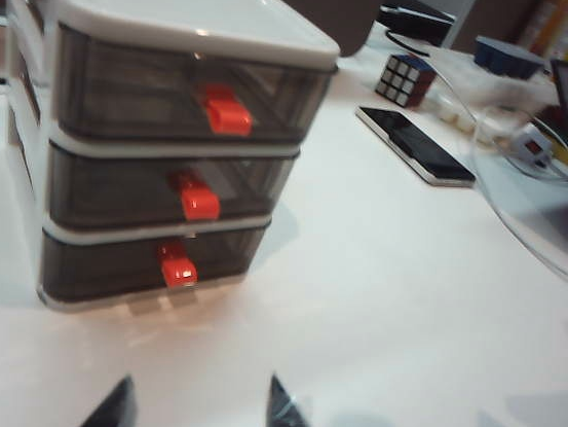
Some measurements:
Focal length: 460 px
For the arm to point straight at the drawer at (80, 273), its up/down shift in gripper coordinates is 6.9cm down.
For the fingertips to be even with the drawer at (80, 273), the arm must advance 13.3cm.
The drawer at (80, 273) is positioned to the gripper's left.
